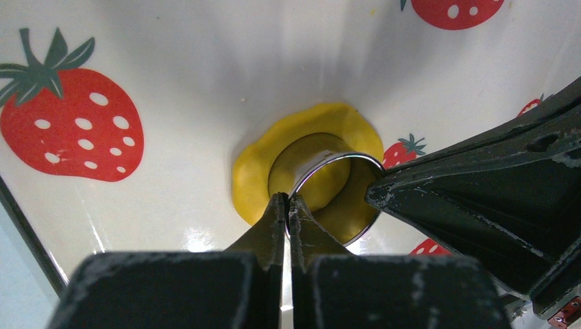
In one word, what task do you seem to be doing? Cutting
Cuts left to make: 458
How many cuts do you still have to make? 458 cuts
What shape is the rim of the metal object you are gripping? Round, like a ring
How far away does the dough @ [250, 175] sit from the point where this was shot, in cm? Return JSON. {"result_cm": 15.8}
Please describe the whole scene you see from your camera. Black gripper fingers hold a thin, round metal cutter against a flattened yellow piece that looks like dough. The yellow piece lies on a shiny white surface printed with red strawberries and green leaves. A pale blue area shows past a dark edge at the lower left.
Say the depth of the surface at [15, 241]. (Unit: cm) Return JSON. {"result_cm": 13.7}
